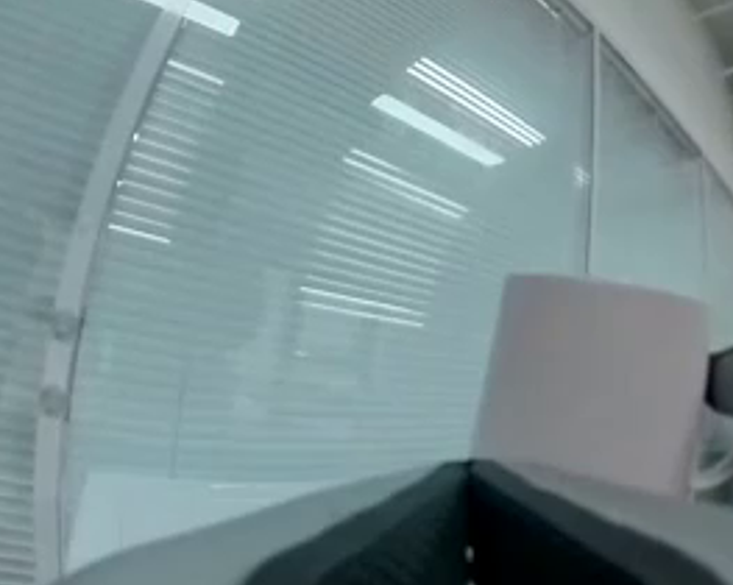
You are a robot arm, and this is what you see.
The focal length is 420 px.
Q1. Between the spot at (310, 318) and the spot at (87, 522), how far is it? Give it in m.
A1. 0.456

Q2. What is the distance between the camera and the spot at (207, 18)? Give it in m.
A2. 0.667

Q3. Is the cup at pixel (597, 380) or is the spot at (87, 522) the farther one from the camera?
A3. spot at (87, 522)

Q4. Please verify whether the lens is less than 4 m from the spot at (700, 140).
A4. yes

